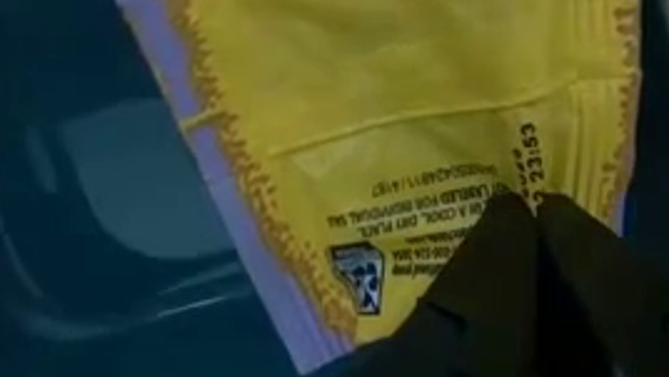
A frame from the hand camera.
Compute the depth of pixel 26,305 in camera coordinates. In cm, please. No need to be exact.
18
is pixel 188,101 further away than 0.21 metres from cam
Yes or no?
no
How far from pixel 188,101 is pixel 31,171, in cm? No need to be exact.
7
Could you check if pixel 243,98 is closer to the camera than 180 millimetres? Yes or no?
yes
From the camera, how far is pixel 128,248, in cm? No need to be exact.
18
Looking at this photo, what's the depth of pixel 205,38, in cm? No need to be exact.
12
